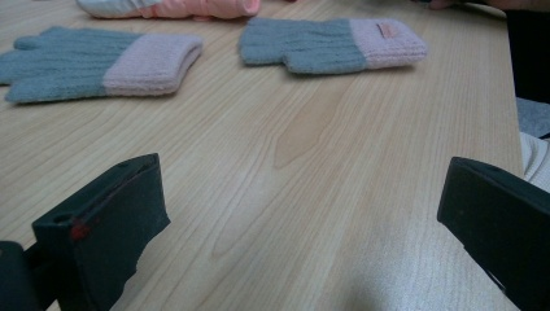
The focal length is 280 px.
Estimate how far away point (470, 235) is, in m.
0.078
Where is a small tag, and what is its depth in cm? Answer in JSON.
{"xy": [391, 31], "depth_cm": 25.0}
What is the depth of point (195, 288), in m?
0.115
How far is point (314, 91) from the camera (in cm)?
21.7
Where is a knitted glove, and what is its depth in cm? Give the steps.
Position in the image: (336, 46)
Endpoints: (240, 45), (426, 47)
Size in the image = √((426 - 240)² + (47 - 45)²) = 186 px
Actual size ≈ 15.8 cm
Depth = focal length × actual size / size in the image = 280 × 15.8 / 186 = 23.8 cm
